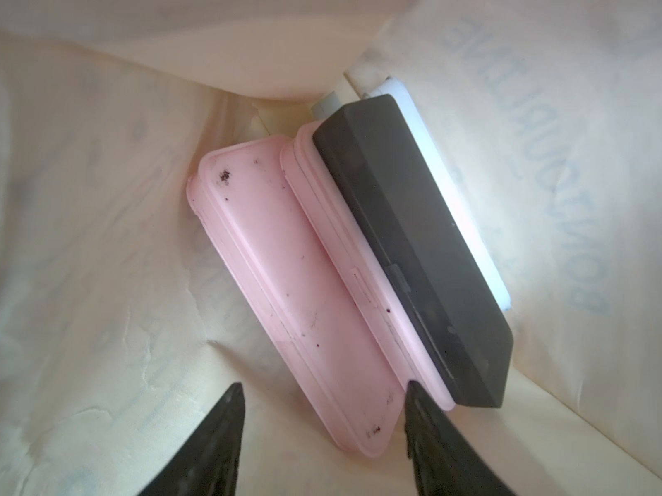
> How far does the camera sit from pixel [319, 161]? A rough figure will do.
164 millimetres
> Along the viewing direction, how far away is pixel [497, 166]? A rough figure will do.
215 millimetres
> What is the depth value of pixel [350, 249]? A rough figure will do.
167 millimetres
> What's the camera's distance to pixel [295, 244]? A rough figure will do.
172 millimetres
> Need depth of pixel [252, 151] from the camera. A rough figure will do.
168 millimetres
> Say the depth of pixel [429, 223]. A rough figure will do.
178 millimetres
> At what distance from the camera does pixel [230, 203] appear? A rough figure will do.
153 millimetres
